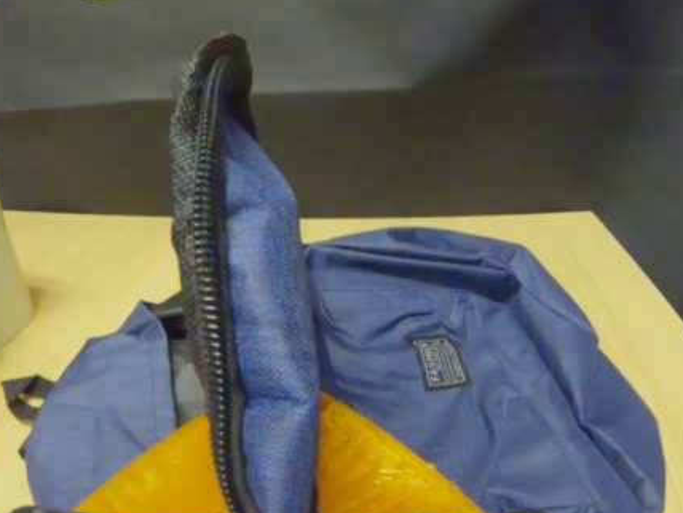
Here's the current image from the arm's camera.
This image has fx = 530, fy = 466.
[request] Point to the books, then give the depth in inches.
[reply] I can't see the books here.
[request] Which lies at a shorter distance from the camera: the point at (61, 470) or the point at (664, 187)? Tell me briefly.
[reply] The point at (61, 470) is closer.
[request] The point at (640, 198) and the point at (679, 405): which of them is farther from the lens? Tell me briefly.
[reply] The point at (640, 198), it's more distant.
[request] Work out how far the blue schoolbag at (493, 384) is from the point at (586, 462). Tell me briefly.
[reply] Approximately 3.8 inches.
